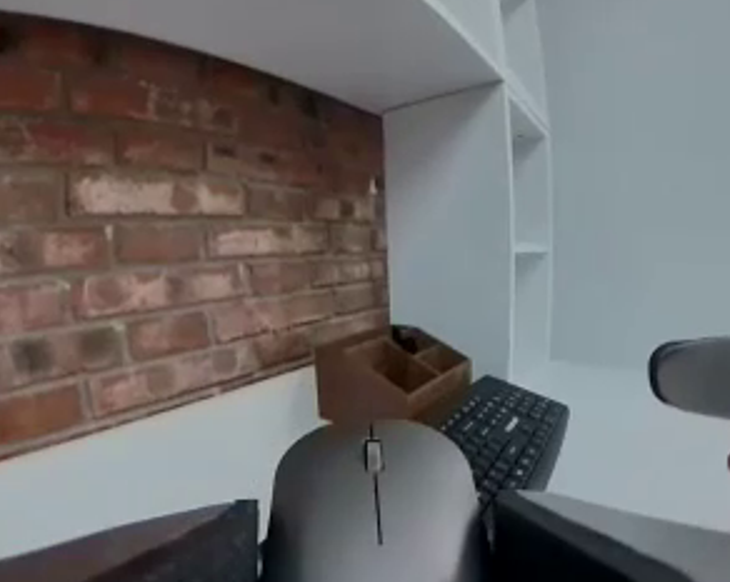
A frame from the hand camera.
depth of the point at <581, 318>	74.2 centimeters.
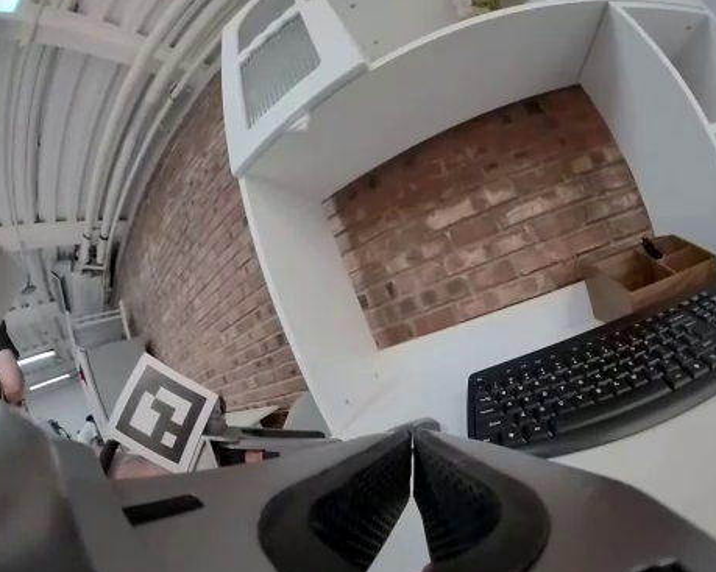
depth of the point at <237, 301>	97.7 centimeters.
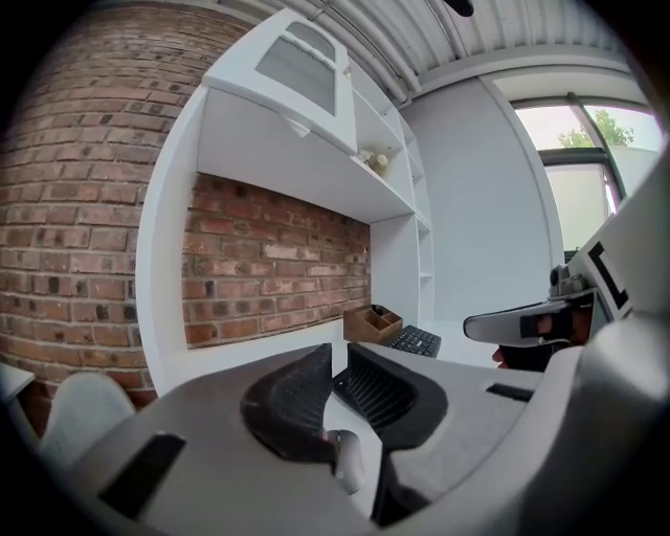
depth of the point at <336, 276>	69.6 centimeters.
